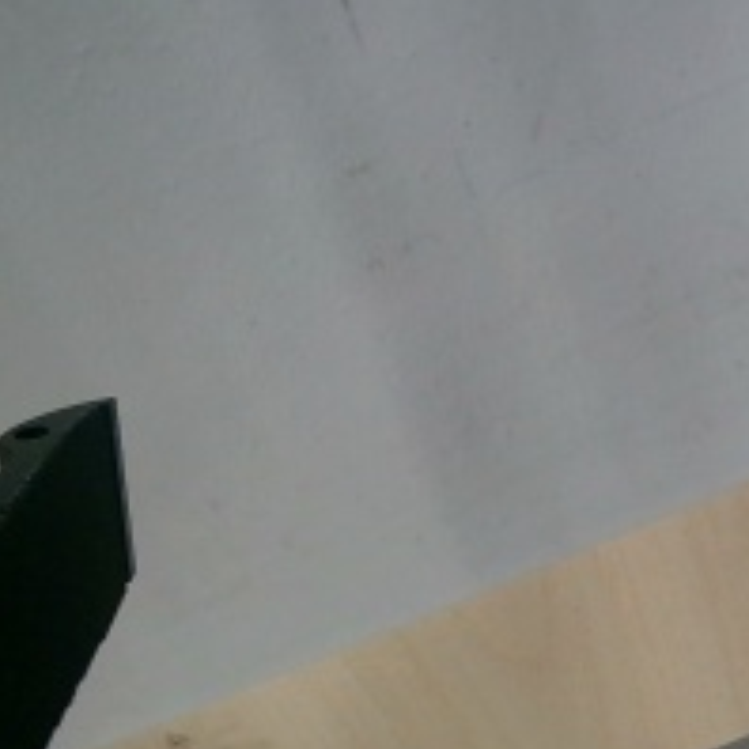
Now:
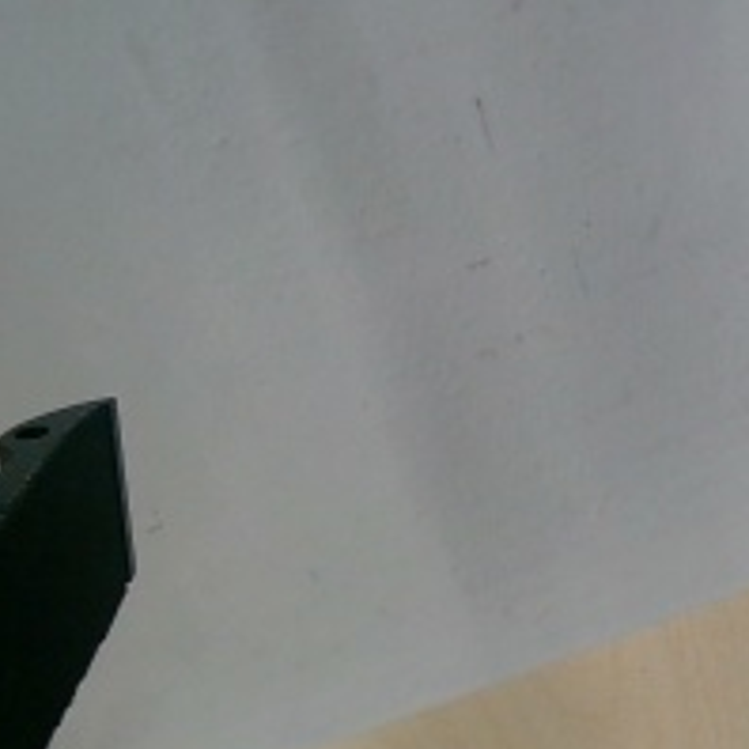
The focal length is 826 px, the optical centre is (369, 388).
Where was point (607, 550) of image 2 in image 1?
[519, 472]
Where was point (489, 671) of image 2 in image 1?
[406, 606]
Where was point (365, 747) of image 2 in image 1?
[291, 697]
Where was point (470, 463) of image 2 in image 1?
[368, 381]
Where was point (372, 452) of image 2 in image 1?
[265, 371]
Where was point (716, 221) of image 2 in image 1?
[603, 116]
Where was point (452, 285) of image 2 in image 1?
[333, 192]
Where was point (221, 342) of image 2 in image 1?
[101, 259]
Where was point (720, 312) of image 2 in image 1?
[615, 213]
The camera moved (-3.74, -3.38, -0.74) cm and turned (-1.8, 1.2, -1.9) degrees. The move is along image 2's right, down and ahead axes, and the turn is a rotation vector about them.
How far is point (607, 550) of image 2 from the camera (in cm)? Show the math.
In image 1: (519, 472)
Lens distortion: small
With the camera's turn undone = (519, 472) rotated by (1.8, -1.2, 1.9) degrees = (498, 450)
Shift in x = 498 − 607 = -109 px
Pixels from centre = 498 − 369 = 129 px
Depth = (focal length × move right − pixels from centre × move ahead) / shift = (826 × (-3.74) − 129 × (-0.74)) / (-109) = (-3089.24 − (-95.46)) / (-109) = -2993.78 / (-109) = 27.5 cm
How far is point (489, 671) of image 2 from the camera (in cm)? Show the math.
In image 1: (406, 606)
Lens distortion: small
With the camera's turn undone = (406, 606) rotated by (1.8, -1.2, 1.9) degrees = (382, 579)
Shift in x = 382 − 489 = -107 px
Pixels from centre = 382 − 369 = 13 px
Depth = (focal length × move right − pixels from centre × move ahead) / shift = (826 × (-3.74) − 13 × (-0.74)) / (-107) = (-3089.24 − (-9.62)) / (-107) = -3079.62 / (-107) = 28.8 cm
